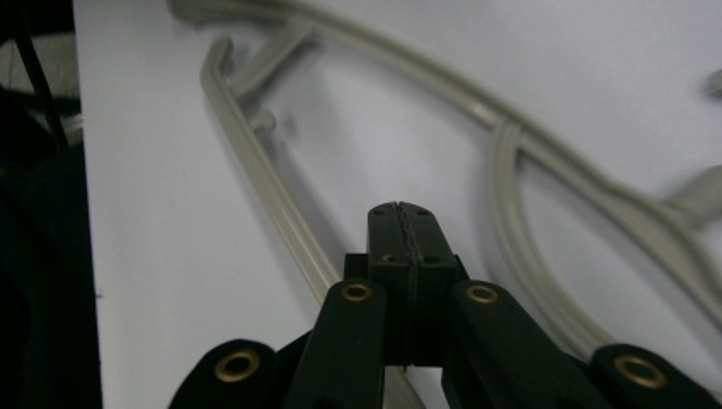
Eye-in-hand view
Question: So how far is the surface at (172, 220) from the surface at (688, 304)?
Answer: About 18.4 cm, straight-line.

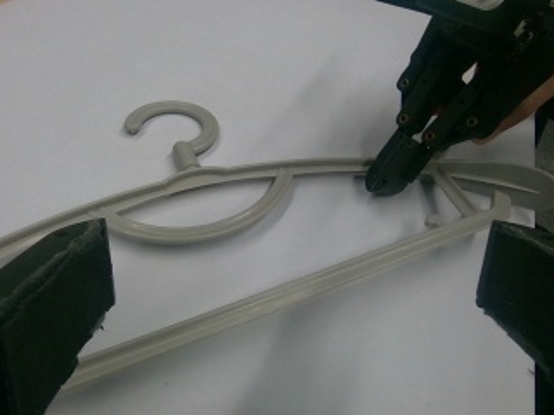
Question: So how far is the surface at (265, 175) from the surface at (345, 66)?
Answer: About 17.0 cm, straight-line.

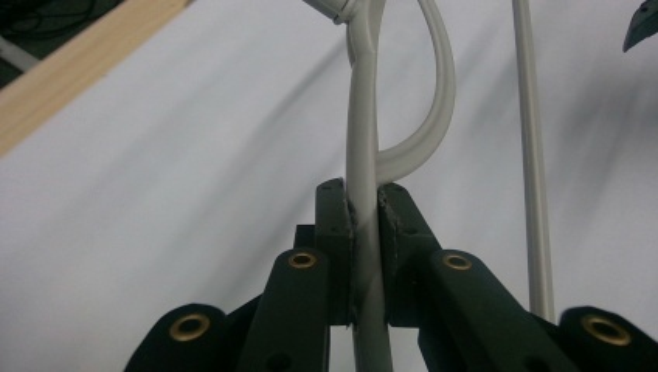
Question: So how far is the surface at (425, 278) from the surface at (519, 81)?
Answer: About 31.3 cm, straight-line.

